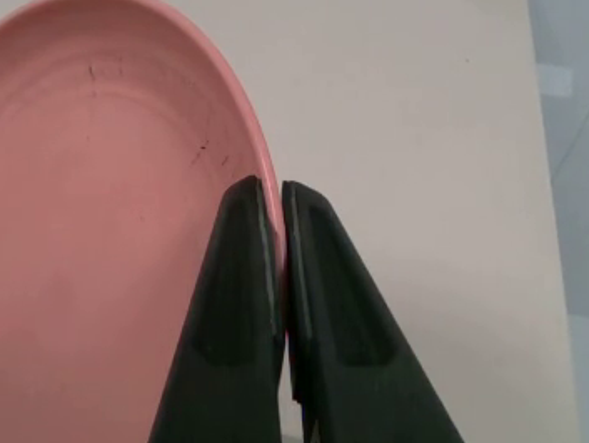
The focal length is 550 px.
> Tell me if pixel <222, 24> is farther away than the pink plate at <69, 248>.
Yep
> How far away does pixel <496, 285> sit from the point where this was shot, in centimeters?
39.2 cm
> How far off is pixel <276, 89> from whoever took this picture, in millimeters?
525 mm
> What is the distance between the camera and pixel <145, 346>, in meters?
0.148 m
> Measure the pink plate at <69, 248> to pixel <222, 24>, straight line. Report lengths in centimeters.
47.5 cm
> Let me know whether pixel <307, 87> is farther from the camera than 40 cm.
Yep
